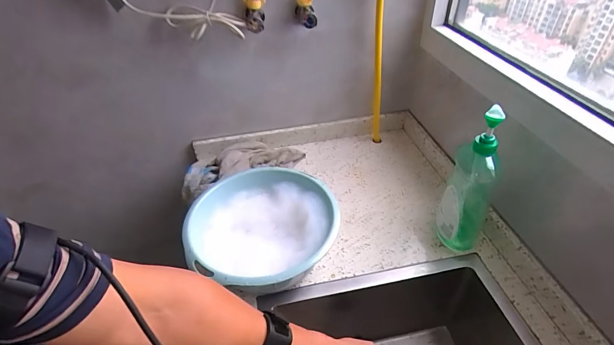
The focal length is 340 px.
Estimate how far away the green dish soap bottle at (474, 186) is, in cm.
60.2
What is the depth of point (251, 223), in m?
0.583
